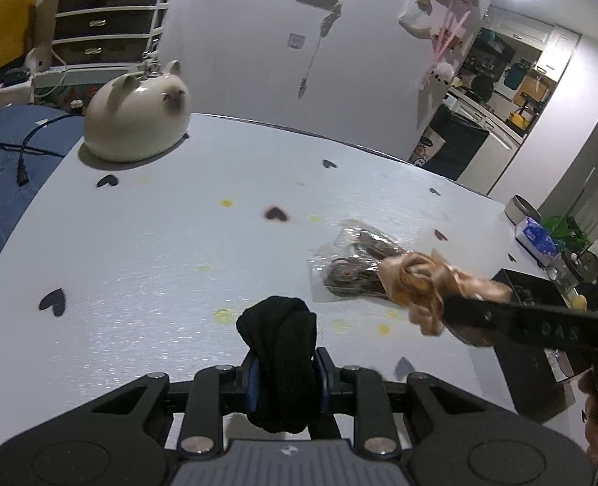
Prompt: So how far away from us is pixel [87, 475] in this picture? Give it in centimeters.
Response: 3.6 centimeters

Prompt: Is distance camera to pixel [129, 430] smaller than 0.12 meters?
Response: yes

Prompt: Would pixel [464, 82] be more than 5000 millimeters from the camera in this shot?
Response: no

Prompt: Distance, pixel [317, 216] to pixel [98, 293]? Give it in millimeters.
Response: 277 millimeters

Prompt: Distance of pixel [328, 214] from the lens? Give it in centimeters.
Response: 41.5 centimeters

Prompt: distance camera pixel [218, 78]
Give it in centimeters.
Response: 100.3 centimeters

